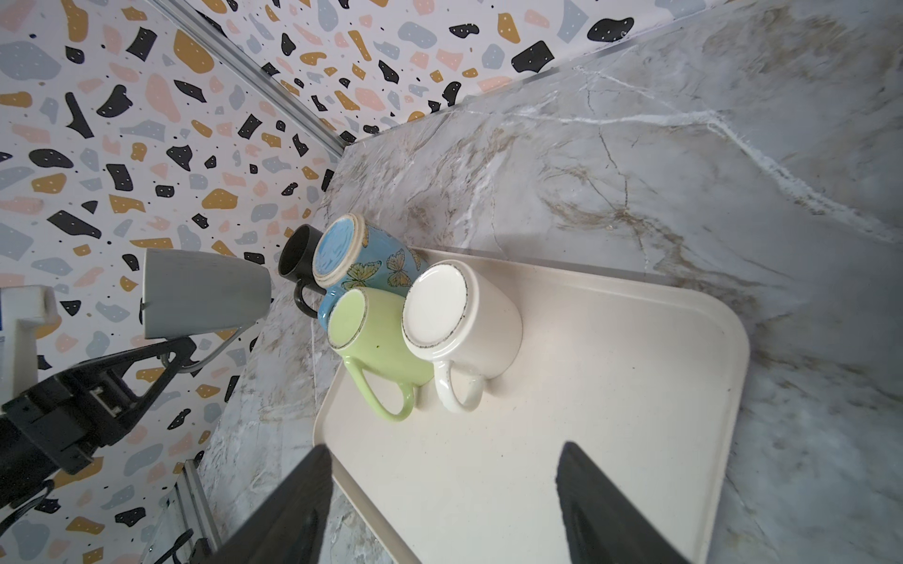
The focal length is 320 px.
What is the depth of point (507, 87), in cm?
46.0
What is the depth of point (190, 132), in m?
0.607
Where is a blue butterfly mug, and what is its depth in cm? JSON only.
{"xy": [359, 255], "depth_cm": 31.3}
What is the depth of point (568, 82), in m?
0.380
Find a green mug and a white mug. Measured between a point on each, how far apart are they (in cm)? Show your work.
Green mug: at (365, 318), depth ≈ 27.5 cm
White mug: at (462, 330), depth ≈ 23.5 cm
Gap across the image ≈ 8.2 cm
Depth gap = 27.5 - 23.5 = 4.0 cm
Total distance = √(gap across the image² + depth gap²) = √(8.2² + 4.0²) = 9.1 cm
